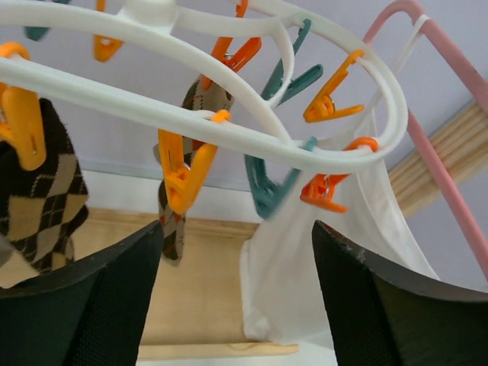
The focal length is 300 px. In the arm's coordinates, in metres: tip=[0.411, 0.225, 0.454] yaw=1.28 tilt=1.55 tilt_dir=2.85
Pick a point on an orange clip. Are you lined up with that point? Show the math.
Orange clip: at (317, 194)
Spot straight below the gripper: (162, 354)
Error right in the image: about 0.059 m
Error up in the image: about 0.042 m
Image right, in the arm's axes = (cos(yaw), sin(yaw)) = (cos(1.28), sin(1.28)) = (0.287, 0.958)
Image up, in the arm's axes = (-sin(yaw), cos(yaw)) = (-0.958, 0.287)
Move = error right * image right + error up * image up = 0.059 * (0.287, 0.958) + 0.042 * (-0.958, 0.287) = (-0.023, 0.069) m
Goal = tip + move = (0.411, 0.225) + (-0.023, 0.069) = (0.388, 0.294) m
Distance to move = sqrt((-0.023)^2 + 0.069^2) = 0.073 m
Lined up (within 0.02 m)? 0.073 >= 0.02, so no
